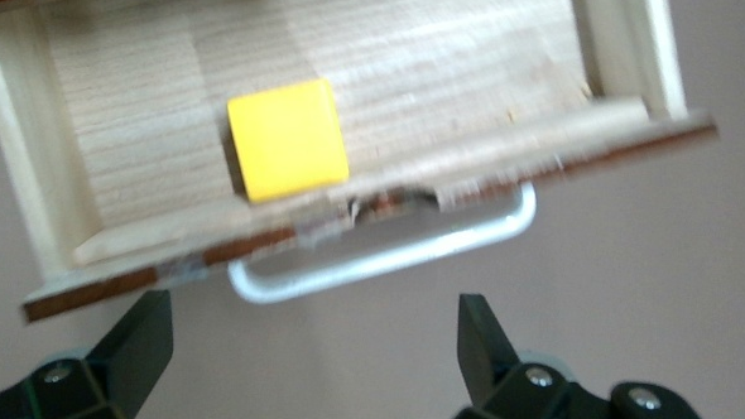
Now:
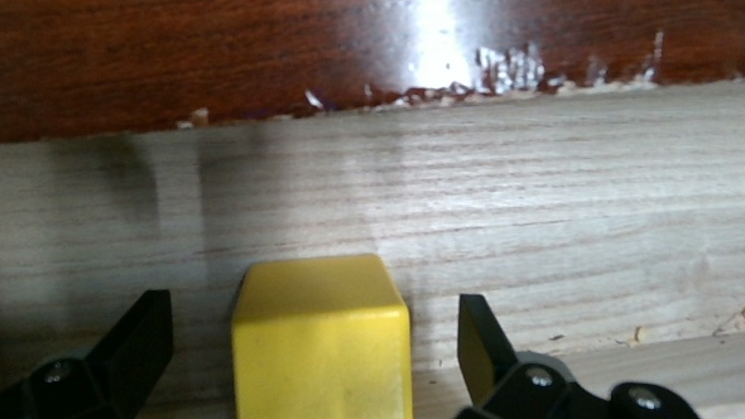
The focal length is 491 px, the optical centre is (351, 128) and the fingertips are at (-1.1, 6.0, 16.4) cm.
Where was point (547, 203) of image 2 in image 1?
[429, 31]
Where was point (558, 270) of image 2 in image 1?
[445, 76]
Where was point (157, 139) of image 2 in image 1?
[164, 28]
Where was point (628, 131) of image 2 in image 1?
out of view
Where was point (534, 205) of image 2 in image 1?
[420, 34]
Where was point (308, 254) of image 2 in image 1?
[275, 88]
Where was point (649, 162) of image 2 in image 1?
out of view
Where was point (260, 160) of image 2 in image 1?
[233, 33]
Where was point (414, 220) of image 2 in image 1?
[341, 56]
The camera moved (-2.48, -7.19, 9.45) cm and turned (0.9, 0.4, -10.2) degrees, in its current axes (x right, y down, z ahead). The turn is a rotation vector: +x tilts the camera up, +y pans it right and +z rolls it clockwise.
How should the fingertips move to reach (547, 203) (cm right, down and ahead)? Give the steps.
Match in image 1: (429, 31)
Lens distortion: small
Without the rotation = (429, 31) rotated by (-0.9, -0.4, 10.2) degrees = (440, 54)
Parallax in y = 54 - 203 = -149 px
Pixels from centre = 54 - 128 = -74 px
Depth = (focal length * move down - pixels from centre * move ahead) / parallax = (491 * (-7.19) - (-74) * 9.45) / (-149) = (-3530.29 - (-699.3)) / (-149) = -2830.99 / (-149) = 19.0 cm
Right of the camera = (x - centre x) * depth / focal length = (547 - 351) * 19.0 / 491 = 7.6 cm
Down from the camera = (y - centre y) * depth / focal length = (203 - 128) * 19.0 / 491 = 2.9 cm
Offset = (right, down, depth) - fingertips = (7.6, 2.9, 19.0) - (-1.1, 6.0, 16.4) = (8.7, -3.1, 2.6) cm
Would closing now pinch that exact spot? no
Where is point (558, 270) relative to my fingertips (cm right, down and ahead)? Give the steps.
Match in image 1: (445, 76)
Lens distortion: small
Without the rotation = (445, 76) rotated by (-0.9, -0.4, 10.2) degrees = (448, 101)
Parallax in y = 101 - 270 = -169 px
Pixels from centre = 101 - 128 = -27 px
Depth = (focal length * move down - pixels from centre * move ahead) / parallax = (491 * (-7.19) - (-27) * 9.45) / (-169) = (-3530.29 - (-255.15)) / (-169) = -3275.14 / (-169) = 19.4 cm
Right of the camera: about 8.3 cm
Down from the camera: about 5.7 cm
Offset = (right, down, depth) - fingertips = (8.3, 5.7, 19.4) - (-1.1, 6.0, 16.4) = (9.4, -0.3, 3.0) cm
Would closing now pinch that exact spot? no
